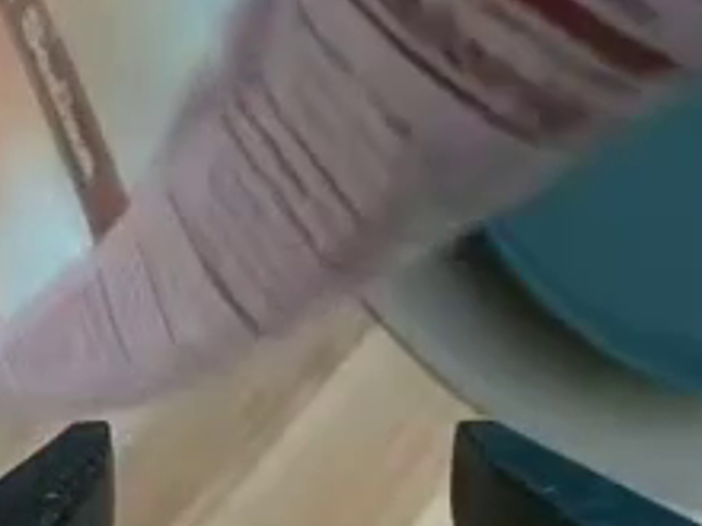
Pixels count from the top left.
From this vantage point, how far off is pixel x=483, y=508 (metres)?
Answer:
0.100 m, roughly.
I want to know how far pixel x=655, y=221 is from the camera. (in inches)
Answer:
Approximately 13.0 in.
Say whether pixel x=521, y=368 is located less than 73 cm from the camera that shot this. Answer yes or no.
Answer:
Yes
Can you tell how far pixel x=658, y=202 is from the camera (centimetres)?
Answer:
That's 33.4 cm.
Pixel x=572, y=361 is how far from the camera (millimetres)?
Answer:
Maybe 318 mm.
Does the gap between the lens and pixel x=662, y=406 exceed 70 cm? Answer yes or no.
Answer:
No
